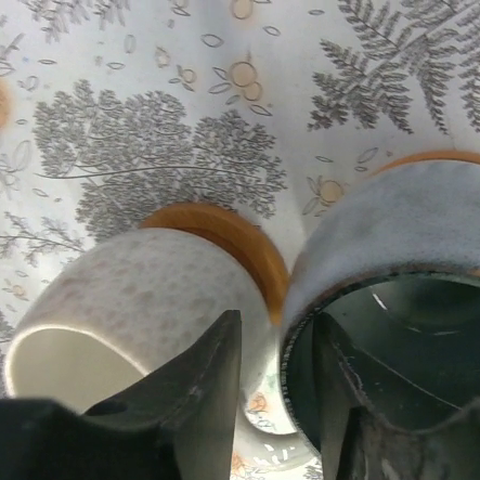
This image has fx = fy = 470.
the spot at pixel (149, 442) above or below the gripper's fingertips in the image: Below.
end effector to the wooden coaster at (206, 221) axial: 3 inches.
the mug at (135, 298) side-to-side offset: 2 inches left.
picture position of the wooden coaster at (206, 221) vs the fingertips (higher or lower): Higher.
